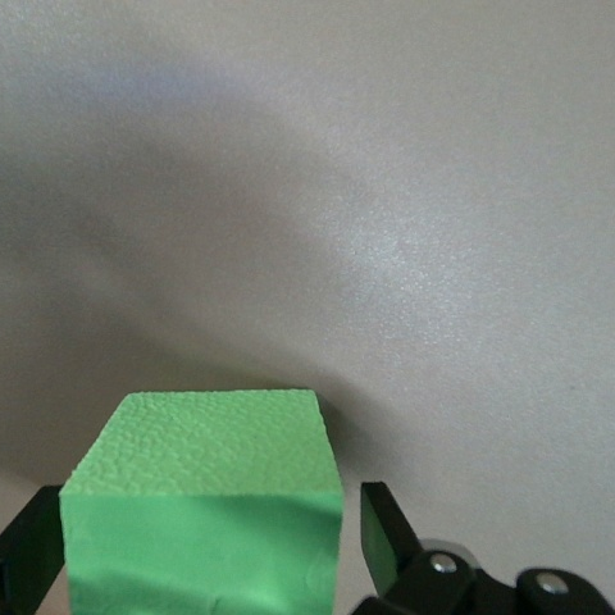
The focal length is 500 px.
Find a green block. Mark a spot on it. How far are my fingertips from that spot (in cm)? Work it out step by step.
Where the fingertips would meet: at (216, 490), depth ≈ 16.4 cm
Green block: at (201, 505), depth ≈ 10.3 cm
Forward = object depth - fingertip depth = 10.3 - 16.4 = -6.1 cm
Right of the fingertips ≈ 0.1 cm
Down from the fingertips ≈ -1.9 cm
Distance = √(forward² + right² + down²) = √((-6.1)² + 0.1² + (-1.9)²) = 6.4 cm
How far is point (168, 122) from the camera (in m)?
0.145
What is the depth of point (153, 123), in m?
0.145
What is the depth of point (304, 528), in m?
0.103
